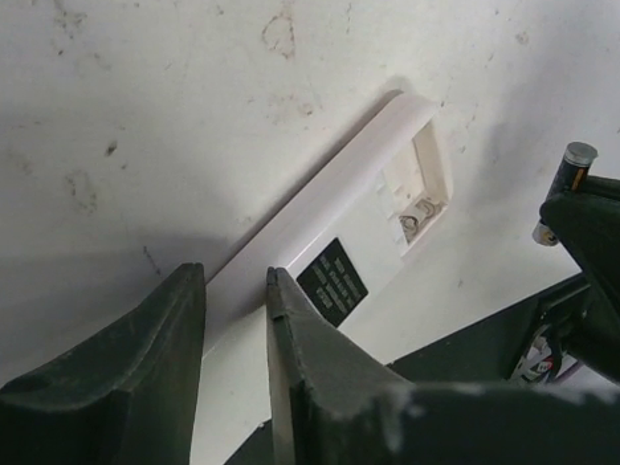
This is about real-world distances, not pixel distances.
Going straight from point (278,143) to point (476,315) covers 22.6 centimetres.
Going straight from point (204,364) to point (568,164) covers 14.4 centimetres.
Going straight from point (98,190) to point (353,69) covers 7.9 centimetres.
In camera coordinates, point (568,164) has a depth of 20.9 centimetres.
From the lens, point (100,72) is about 10.7 centimetres away.
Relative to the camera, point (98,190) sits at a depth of 12.0 centimetres.
